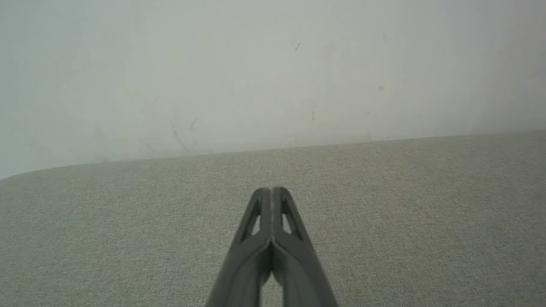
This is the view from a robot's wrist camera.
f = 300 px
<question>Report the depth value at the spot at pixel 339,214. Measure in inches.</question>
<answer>Roughly 11.6 inches from the viewpoint.</answer>
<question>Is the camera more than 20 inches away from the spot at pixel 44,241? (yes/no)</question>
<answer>no</answer>
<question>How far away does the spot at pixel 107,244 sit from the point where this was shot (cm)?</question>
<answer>The spot at pixel 107,244 sits about 28.9 centimetres away.</answer>
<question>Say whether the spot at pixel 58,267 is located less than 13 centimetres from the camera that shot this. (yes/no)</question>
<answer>no</answer>
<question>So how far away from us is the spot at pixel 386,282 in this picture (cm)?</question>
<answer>Roughly 22.8 centimetres.</answer>
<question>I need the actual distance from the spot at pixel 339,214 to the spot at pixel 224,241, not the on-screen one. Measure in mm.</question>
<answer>Best guess: 116 millimetres.</answer>
